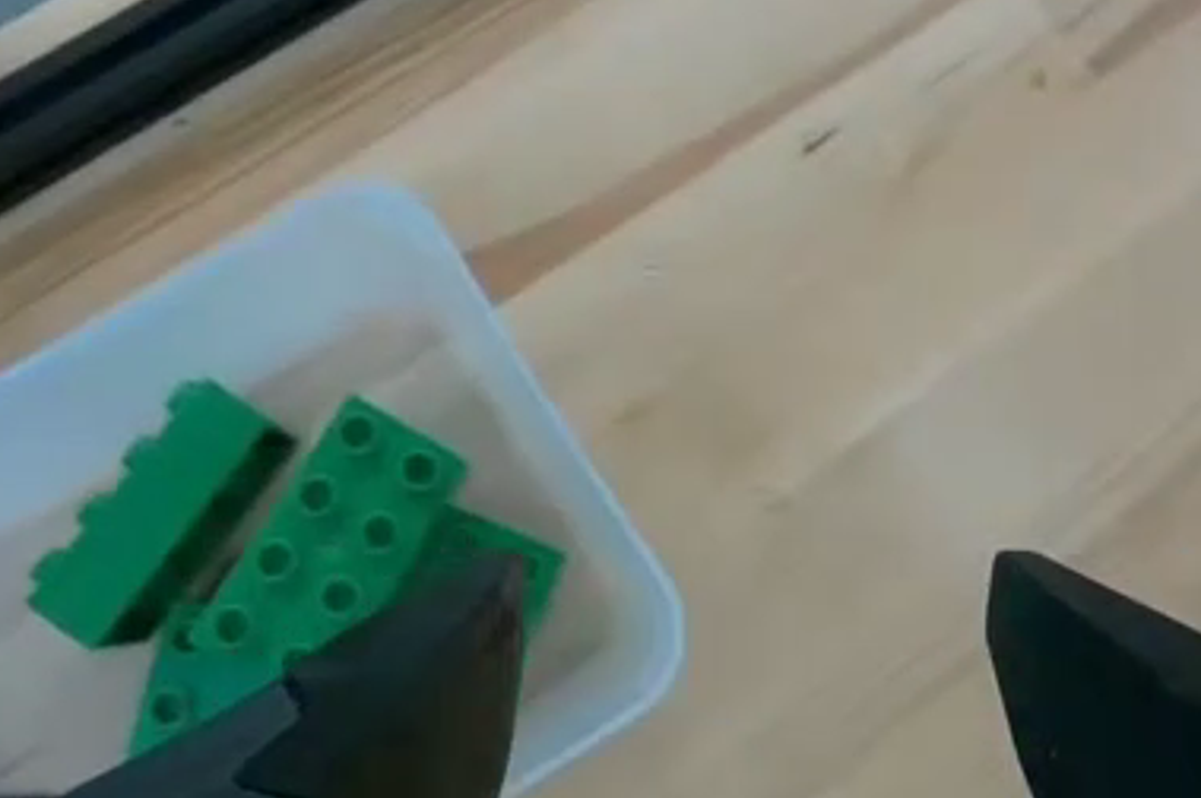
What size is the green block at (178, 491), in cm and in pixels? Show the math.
Real size ~ 6.3 cm
Opposite edges: (67, 631), (247, 406)
Size in pixels = sqrt((247 - 67)**2 + (631 - 406)**2) = 288 px
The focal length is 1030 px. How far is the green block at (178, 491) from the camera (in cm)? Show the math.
Depth = focal length * real size / size in pixels = 1030 * 6.3 / 288 = 22.5 cm
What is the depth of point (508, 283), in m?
0.286
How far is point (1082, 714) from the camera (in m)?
0.087
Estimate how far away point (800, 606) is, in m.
0.282
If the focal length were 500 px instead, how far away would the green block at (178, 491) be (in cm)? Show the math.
Depth = focal length * real size / size in pixels = 500 * 6.3 / 288 = 10.9 cm
